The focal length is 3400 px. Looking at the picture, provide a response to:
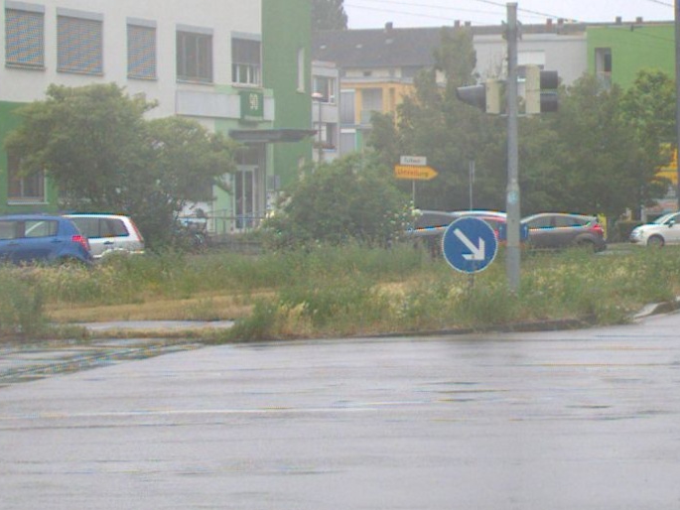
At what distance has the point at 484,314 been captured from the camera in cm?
3575

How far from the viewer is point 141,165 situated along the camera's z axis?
78372mm

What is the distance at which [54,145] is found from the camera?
78.5m

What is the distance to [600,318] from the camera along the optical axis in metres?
36.4

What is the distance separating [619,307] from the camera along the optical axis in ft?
124

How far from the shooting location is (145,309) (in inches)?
1710
